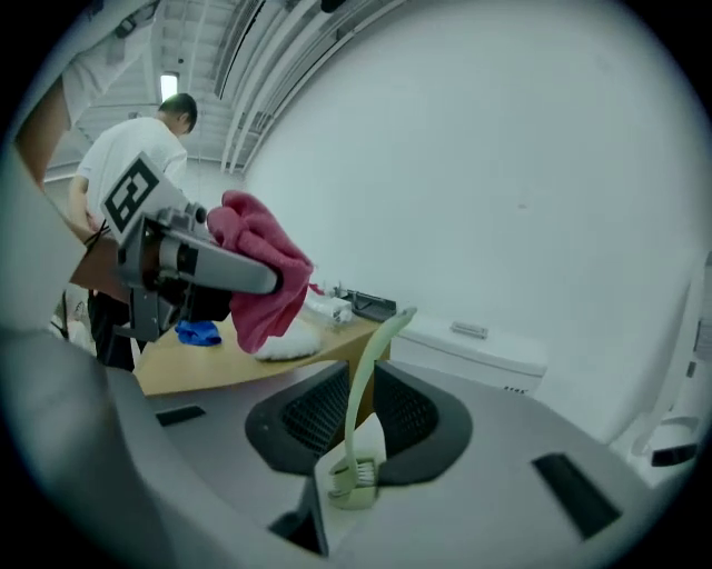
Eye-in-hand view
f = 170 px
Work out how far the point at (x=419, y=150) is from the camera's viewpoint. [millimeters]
By my estimate, the point at (x=419, y=150) is 521 millimeters from the camera.
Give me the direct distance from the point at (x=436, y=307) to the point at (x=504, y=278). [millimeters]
From the point at (x=436, y=307) to the point at (x=504, y=278) it is 239 millimeters.
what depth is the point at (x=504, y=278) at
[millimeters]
From where the picture was taken, the point at (x=504, y=278) is about 397 millimeters away.
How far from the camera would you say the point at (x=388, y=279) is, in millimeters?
The depth of the point at (x=388, y=279) is 689 millimeters.
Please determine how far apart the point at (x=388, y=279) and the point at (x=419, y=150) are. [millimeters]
A string stretched from the point at (x=388, y=279) to the point at (x=419, y=150) would measure 529 millimeters.
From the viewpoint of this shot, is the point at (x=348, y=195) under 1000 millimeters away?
yep
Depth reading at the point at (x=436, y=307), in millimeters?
In camera coordinates, the point at (x=436, y=307) has a depth of 555 millimeters.
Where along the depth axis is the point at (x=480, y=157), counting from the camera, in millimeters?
The distance between the lens and the point at (x=480, y=157) is 388 millimeters.
